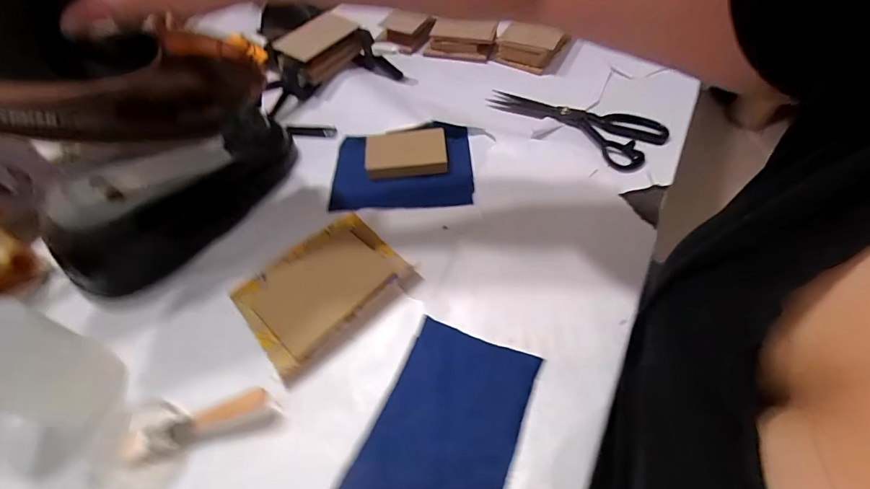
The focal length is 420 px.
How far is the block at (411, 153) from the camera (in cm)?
55.4
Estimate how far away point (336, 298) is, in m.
0.450
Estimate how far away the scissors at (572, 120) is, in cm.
58.2
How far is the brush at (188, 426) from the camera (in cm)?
38.1
